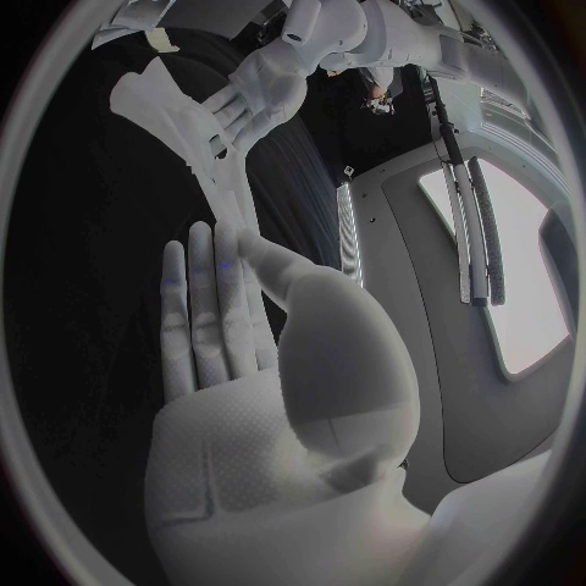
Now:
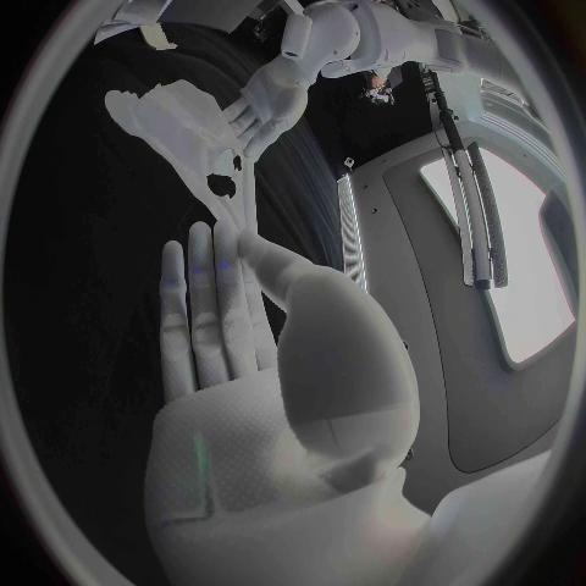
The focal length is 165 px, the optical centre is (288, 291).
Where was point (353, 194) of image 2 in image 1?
[352, 203]
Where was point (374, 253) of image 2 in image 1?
[371, 262]
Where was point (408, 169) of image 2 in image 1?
[407, 179]
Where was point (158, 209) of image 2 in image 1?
[154, 217]
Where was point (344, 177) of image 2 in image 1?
[343, 185]
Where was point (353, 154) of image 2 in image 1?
[352, 163]
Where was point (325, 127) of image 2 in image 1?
[325, 135]
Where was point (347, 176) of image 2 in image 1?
[346, 184]
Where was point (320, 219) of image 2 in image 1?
[318, 227]
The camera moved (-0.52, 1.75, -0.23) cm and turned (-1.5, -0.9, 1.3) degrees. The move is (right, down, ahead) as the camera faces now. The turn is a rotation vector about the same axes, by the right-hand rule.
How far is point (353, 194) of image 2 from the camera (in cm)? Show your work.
In image 1: (352, 203)
Lens distortion: too large to triangulate
Depth by eye ≈ 214.0 cm
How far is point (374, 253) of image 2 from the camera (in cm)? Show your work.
In image 1: (371, 262)
Lens distortion: too large to triangulate
Depth by eye ≈ 155.9 cm
